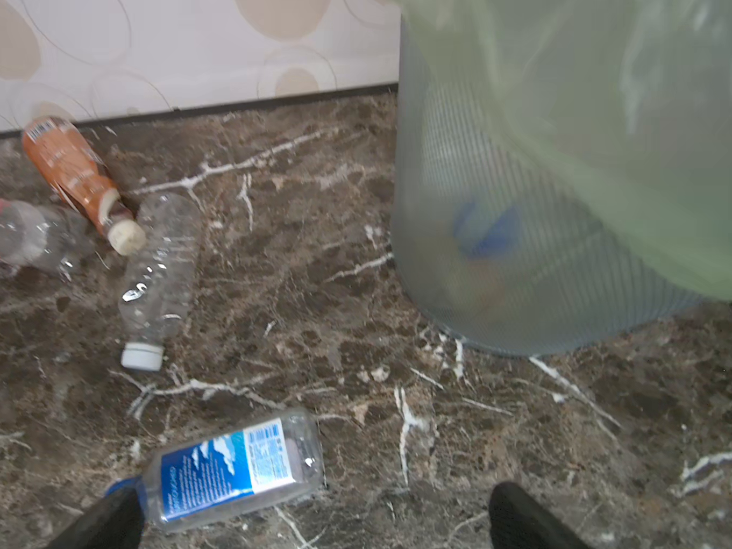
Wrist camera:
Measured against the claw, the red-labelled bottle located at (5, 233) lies left.
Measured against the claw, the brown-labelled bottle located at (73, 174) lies left.
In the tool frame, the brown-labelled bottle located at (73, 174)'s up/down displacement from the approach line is 0.029m up.
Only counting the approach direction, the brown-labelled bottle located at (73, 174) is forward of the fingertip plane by 0.317m.
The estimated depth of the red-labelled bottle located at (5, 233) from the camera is 0.344m.
